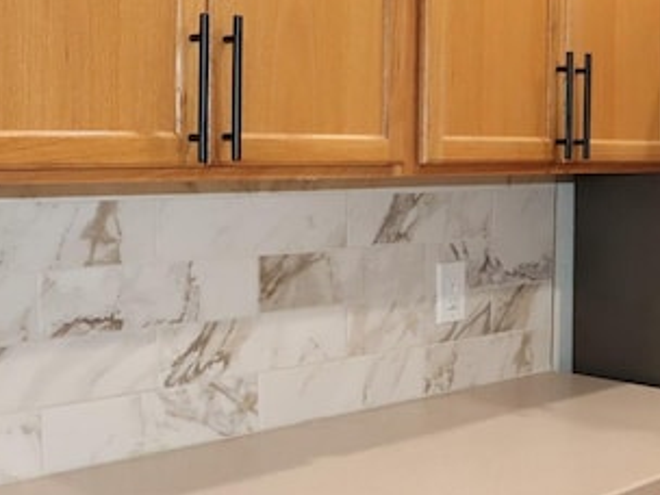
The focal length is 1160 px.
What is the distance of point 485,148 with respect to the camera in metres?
1.88

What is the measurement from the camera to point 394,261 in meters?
2.20

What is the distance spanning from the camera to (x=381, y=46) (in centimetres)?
173

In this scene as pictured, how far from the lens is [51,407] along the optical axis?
1.74 m

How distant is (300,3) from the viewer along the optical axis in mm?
1604

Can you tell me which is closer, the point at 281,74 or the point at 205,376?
the point at 281,74

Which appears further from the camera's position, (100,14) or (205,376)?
(205,376)

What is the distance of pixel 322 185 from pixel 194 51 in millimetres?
602

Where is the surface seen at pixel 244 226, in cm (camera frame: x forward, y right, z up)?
(196, -14, 3)

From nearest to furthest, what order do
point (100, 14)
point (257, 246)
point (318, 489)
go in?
point (100, 14)
point (318, 489)
point (257, 246)

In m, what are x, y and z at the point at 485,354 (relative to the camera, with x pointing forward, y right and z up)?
(2.38, 0.32, -0.22)

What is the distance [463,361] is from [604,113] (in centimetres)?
59

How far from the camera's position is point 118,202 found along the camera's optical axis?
1.80 meters

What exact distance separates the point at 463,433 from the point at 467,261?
0.46 meters

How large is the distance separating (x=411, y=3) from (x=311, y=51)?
23 centimetres

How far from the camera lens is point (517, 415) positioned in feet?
6.92

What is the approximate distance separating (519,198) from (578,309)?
0.29 metres

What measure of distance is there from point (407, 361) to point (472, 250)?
0.91ft

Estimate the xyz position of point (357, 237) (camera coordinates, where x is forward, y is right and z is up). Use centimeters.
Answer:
(213, 5, 2)

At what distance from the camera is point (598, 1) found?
6.68 ft

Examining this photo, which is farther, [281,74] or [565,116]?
[565,116]

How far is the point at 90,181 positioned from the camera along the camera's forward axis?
1.44 m

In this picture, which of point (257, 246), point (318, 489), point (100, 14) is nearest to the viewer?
point (100, 14)
